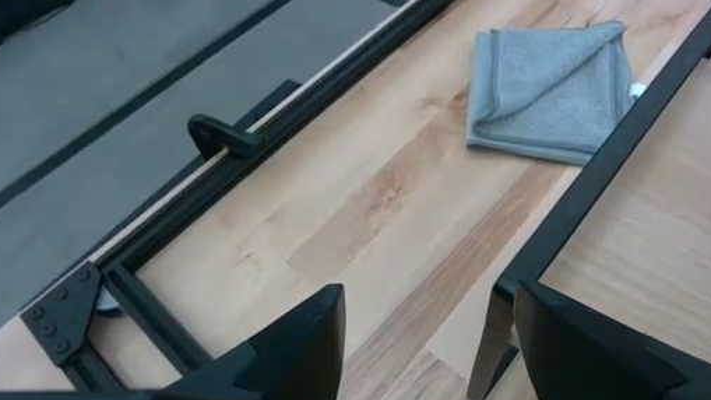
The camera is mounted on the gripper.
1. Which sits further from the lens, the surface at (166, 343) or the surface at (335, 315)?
The surface at (166, 343).
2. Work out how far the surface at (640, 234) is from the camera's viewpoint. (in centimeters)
About 18.7 centimetres.
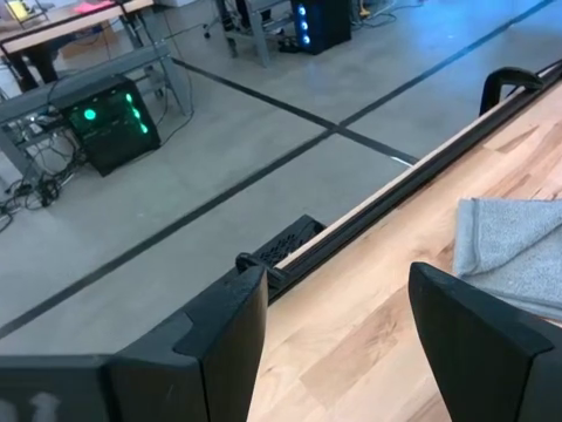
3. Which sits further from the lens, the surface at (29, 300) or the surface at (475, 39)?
The surface at (475, 39).
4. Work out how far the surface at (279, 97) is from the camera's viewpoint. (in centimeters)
About 286.9 centimetres.
